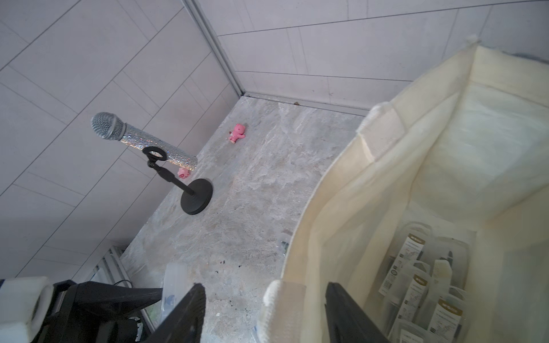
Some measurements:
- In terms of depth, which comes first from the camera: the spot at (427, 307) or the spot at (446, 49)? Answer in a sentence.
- It looks like the spot at (427, 307) is nearer.
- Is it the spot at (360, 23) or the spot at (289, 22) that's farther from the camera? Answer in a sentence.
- I'd go with the spot at (289, 22).
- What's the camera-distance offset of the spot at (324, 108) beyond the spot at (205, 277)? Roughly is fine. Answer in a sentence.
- The spot at (324, 108) sits 10 centimeters further back.
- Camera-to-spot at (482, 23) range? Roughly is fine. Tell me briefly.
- Maybe 29 centimeters.
